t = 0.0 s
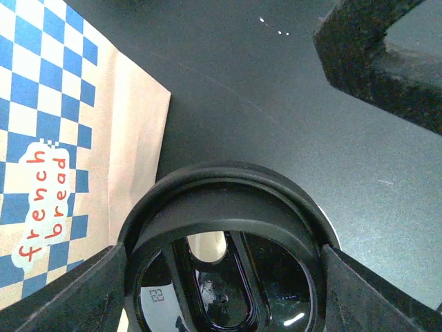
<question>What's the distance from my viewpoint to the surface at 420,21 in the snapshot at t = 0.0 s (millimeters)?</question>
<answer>224 mm</answer>
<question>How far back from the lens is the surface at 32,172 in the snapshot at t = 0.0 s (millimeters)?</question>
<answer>111 mm</answer>
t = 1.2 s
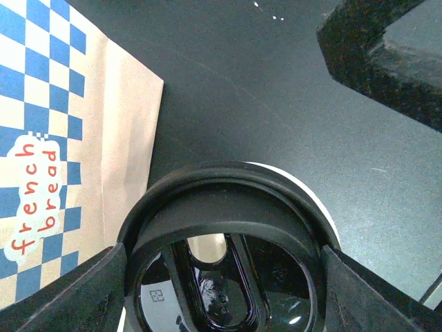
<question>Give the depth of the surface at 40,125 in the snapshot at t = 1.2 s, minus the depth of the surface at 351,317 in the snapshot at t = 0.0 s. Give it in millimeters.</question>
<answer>54 mm</answer>
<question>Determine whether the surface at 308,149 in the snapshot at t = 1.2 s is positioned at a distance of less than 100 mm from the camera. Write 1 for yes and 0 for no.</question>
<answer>0</answer>
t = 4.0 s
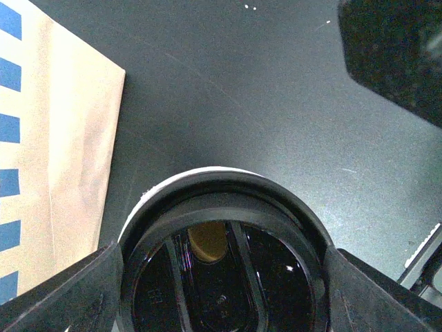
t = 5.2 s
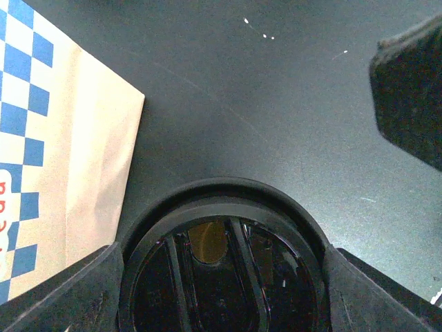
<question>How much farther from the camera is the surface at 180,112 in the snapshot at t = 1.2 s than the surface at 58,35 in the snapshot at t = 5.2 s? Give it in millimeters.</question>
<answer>113 mm</answer>
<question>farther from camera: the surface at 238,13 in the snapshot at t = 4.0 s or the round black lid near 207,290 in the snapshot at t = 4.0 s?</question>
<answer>The surface at 238,13 in the snapshot at t = 4.0 s</answer>
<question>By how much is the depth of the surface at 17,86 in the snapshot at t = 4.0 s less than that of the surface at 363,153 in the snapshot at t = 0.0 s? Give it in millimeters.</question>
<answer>101 mm</answer>
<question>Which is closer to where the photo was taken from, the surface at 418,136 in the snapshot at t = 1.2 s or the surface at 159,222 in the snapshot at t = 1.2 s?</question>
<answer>The surface at 159,222 in the snapshot at t = 1.2 s</answer>
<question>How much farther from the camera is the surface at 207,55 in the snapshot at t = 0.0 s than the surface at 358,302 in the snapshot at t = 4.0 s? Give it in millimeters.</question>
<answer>178 mm</answer>
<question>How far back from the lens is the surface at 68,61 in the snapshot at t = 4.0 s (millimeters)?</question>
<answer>156 mm</answer>
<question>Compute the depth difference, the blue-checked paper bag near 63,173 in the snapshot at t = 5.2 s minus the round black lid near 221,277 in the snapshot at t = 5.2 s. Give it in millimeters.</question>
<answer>34 mm</answer>
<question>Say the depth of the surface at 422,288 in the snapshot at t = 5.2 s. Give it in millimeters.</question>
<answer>202 mm</answer>
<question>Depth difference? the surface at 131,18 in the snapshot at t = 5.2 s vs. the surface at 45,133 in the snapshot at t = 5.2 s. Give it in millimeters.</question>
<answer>111 mm</answer>
